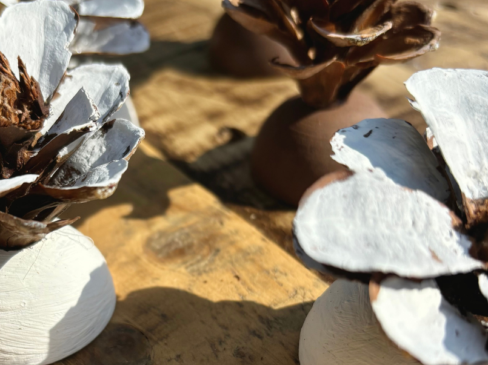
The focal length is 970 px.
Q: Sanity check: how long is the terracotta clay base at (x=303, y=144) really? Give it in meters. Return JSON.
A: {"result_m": 0.039}
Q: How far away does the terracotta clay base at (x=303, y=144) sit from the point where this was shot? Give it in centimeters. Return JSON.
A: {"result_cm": 26.5}
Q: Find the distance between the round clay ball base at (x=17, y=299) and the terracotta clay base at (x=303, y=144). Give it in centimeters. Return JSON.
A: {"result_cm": 9.3}
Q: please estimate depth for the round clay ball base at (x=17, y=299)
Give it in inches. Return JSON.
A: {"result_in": 8.5}
